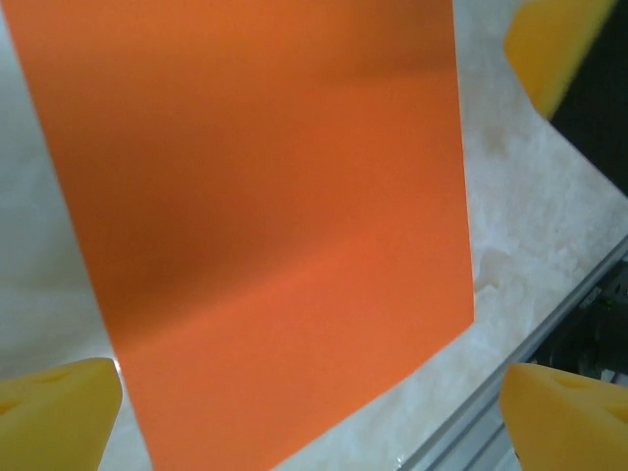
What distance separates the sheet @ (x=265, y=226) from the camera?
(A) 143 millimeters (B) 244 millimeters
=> A
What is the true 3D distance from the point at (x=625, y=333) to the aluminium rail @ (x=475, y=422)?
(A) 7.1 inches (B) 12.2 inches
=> A
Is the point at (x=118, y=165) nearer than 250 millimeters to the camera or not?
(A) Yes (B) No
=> A
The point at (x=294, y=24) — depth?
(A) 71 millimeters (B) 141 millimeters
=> B
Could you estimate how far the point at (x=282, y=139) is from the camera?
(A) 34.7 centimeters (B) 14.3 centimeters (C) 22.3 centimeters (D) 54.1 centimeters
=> B
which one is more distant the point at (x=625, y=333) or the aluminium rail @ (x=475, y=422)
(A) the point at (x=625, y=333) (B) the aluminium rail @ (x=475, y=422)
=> A
